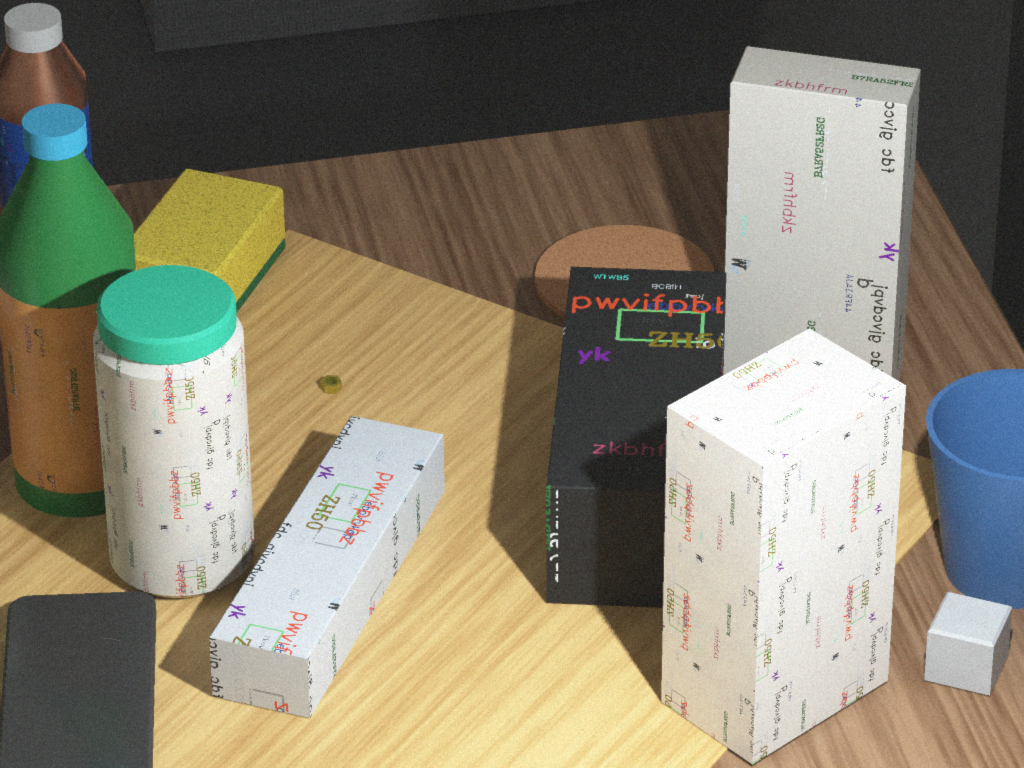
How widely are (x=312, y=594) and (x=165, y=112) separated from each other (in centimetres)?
168.3

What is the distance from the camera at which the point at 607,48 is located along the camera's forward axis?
12.049 feet

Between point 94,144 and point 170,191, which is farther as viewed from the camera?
point 94,144

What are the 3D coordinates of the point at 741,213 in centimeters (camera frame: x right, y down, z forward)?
(11.5, -8.6, 209.2)

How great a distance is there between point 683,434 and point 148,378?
25.9 cm

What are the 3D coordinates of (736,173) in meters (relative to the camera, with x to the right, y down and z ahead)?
(0.112, -0.105, 2.079)

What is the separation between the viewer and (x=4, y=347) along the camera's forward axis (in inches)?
79.84

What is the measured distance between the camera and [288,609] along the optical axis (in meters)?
1.944

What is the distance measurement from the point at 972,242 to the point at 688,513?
5.219 ft

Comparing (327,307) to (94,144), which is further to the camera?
(94,144)

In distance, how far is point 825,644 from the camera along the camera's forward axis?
1905 millimetres

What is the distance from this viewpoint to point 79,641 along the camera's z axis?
1.971 metres

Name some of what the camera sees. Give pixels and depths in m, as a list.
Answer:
- cube (968, 643): 1.936 m
- box (819, 204): 2.077 m

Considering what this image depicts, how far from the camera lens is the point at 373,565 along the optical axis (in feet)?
6.516

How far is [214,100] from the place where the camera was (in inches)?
141.93

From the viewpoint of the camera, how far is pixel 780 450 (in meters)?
1.817

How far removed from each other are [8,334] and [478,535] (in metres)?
0.250

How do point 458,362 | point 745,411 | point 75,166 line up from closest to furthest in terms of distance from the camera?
point 745,411 < point 75,166 < point 458,362
